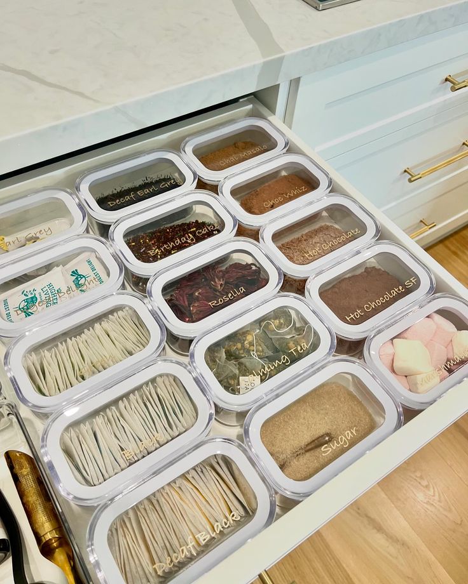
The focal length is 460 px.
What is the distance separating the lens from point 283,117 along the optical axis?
855 mm

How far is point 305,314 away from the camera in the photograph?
0.62 metres

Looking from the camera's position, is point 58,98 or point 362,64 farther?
point 362,64

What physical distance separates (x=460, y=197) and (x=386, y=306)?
3.55 ft

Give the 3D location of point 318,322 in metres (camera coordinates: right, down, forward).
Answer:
(0.11, 0.04, 0.61)

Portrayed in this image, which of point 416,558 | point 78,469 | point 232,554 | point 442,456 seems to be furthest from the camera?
point 442,456

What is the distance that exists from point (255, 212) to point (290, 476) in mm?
406

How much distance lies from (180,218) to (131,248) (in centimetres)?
10

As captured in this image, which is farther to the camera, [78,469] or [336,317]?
[336,317]

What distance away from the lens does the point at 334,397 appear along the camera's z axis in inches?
22.8

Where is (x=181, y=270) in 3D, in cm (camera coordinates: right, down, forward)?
(-7, -3, 65)

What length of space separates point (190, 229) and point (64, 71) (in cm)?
30

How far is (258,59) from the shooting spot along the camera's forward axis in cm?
71

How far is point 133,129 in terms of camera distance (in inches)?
26.9

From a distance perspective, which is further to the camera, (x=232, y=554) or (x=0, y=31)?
(x=0, y=31)

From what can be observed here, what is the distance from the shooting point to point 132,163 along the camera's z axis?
29.6 inches

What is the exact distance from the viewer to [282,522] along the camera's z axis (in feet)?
1.45

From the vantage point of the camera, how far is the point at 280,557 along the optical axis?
0.43 meters

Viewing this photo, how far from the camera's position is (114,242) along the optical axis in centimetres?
67

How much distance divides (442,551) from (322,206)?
0.92 m

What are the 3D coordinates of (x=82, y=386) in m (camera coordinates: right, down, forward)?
(-0.18, 0.11, 0.54)

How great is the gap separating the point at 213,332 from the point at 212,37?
1.62ft

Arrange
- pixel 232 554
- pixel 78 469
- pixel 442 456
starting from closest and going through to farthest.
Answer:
pixel 232 554, pixel 78 469, pixel 442 456
